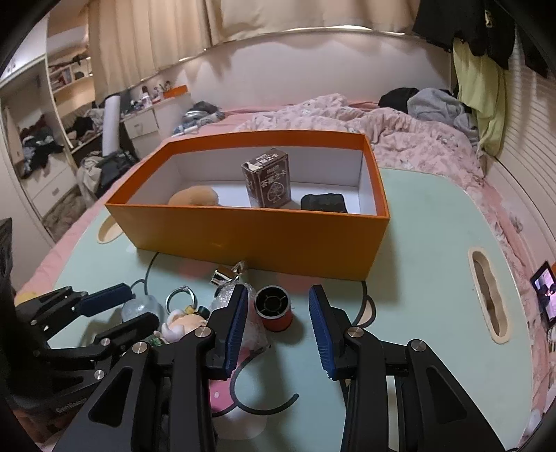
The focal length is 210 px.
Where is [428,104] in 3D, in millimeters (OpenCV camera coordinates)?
(758, -662, 717)

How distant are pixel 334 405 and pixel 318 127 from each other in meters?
0.608

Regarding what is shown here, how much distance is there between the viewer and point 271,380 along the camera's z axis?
0.115m

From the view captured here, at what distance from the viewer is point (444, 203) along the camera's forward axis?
0.674ft

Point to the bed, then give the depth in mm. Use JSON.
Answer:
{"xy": [399, 138], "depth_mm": 675}

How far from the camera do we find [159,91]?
1.209 meters

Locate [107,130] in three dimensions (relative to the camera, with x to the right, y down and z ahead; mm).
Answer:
(-1345, -834, 1129)

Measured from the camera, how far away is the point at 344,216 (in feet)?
0.360

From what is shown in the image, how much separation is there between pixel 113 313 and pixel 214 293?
0.377 ft

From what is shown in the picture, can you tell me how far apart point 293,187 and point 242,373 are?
0.196 meters

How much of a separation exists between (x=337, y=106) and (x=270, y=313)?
3.647ft

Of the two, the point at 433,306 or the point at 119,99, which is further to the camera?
the point at 119,99

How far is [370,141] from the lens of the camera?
2.348ft

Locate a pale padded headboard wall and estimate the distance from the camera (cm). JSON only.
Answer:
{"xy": [312, 70], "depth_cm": 102.1}

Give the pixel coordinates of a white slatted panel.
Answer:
(528, 146)

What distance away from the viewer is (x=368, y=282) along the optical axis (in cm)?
15.6

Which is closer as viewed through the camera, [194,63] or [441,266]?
[441,266]

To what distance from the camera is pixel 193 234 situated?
154 mm

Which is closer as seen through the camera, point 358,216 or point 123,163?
point 358,216

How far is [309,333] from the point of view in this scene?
13.5 cm
